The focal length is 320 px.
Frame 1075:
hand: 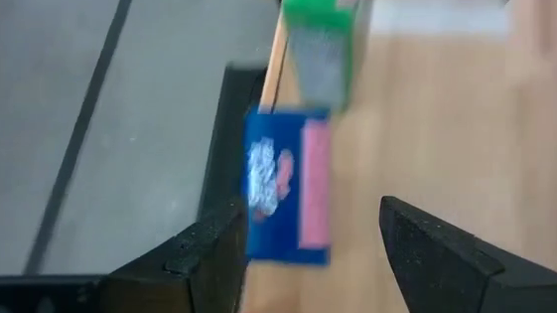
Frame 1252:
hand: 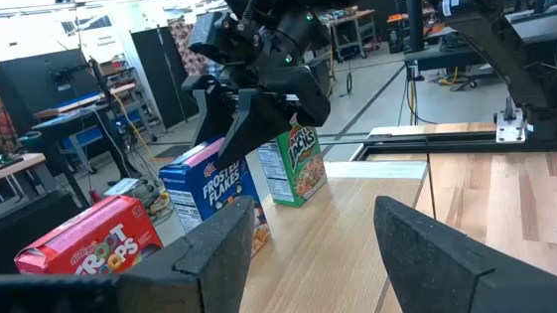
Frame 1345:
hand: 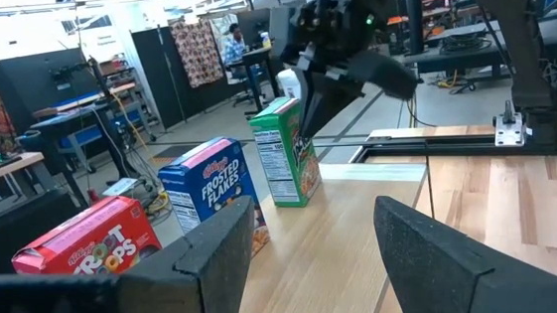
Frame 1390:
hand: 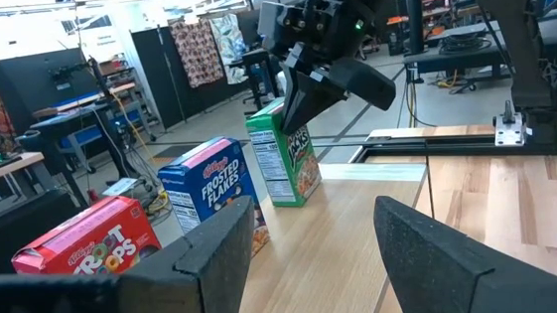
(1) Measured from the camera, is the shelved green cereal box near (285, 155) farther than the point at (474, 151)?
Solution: No
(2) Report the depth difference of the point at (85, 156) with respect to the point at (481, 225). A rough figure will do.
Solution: ~356 cm
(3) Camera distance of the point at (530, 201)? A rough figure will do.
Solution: ~51 cm
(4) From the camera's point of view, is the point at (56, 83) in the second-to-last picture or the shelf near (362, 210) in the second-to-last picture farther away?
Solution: The point at (56, 83) in the second-to-last picture
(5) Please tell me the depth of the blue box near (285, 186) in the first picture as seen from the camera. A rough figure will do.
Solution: ~14 cm
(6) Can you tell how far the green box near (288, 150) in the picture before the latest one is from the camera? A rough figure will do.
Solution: ~38 cm
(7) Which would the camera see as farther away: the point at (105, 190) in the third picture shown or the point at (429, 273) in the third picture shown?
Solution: The point at (105, 190) in the third picture shown
